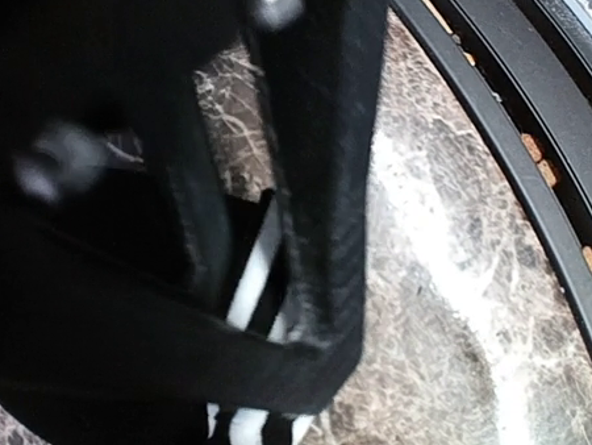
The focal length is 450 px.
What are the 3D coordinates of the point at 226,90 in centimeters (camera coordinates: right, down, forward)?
(-1.9, -3.7, 12.2)

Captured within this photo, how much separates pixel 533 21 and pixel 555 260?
76mm

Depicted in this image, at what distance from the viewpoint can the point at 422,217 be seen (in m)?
0.110

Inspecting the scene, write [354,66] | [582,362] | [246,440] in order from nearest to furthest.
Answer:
1. [354,66]
2. [246,440]
3. [582,362]

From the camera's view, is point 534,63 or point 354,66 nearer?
point 354,66

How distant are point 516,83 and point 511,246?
1.89 inches

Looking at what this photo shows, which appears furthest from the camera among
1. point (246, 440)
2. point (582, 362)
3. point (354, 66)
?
point (582, 362)

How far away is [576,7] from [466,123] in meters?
0.066

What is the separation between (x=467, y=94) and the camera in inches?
4.63

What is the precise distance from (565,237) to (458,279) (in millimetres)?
33

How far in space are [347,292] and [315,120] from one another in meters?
0.029

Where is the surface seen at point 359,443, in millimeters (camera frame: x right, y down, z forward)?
(16, 52, 98)

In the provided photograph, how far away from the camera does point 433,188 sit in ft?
0.367

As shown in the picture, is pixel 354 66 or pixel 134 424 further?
pixel 134 424

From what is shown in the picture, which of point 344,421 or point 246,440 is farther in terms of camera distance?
point 344,421

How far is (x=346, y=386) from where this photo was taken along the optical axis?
0.334 feet

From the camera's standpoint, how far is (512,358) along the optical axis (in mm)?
101

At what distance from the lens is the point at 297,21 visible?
0.042 meters

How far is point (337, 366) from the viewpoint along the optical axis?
7.6 cm

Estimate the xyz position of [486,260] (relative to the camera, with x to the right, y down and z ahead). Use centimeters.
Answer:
(4.8, 0.9, 10.7)

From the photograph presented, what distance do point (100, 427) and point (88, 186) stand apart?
0.065 meters

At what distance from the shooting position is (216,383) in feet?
0.174

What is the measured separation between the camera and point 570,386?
98 millimetres
